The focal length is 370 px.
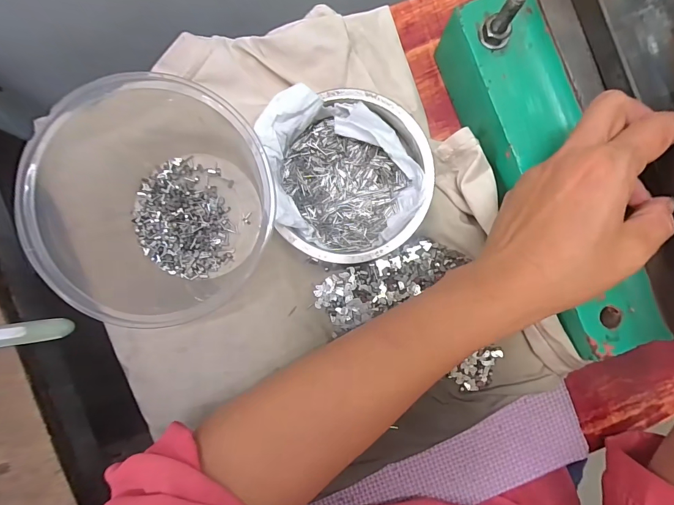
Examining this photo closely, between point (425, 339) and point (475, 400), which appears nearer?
point (425, 339)

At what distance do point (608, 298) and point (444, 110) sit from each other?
0.184 m

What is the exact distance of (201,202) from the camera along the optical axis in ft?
0.946

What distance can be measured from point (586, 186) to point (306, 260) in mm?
187

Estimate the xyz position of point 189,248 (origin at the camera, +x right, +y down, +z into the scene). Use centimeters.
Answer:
(-11.3, -0.3, 28.7)

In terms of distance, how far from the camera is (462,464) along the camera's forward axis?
278 millimetres

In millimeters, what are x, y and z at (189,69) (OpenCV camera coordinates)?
(-109, -135, 280)

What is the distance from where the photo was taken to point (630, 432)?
11.18 inches

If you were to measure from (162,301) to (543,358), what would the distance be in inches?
11.33

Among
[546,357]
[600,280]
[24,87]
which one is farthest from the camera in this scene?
[24,87]

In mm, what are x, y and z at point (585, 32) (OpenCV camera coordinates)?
(159, -140, 233)

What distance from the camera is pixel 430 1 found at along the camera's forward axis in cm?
30.4

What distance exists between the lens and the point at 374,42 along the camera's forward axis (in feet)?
0.954

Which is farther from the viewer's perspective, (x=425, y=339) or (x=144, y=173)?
(x=144, y=173)

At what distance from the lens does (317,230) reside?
28.6 centimetres

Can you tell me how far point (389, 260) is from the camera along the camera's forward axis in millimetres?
280

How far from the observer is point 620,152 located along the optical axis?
0.166 m

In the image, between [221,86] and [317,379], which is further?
[221,86]

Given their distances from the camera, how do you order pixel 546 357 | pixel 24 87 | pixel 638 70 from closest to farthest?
1. pixel 638 70
2. pixel 546 357
3. pixel 24 87

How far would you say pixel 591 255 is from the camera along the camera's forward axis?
0.165m

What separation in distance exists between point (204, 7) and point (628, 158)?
41.1 cm

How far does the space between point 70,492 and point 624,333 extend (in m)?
0.383

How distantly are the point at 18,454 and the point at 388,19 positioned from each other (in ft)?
1.316
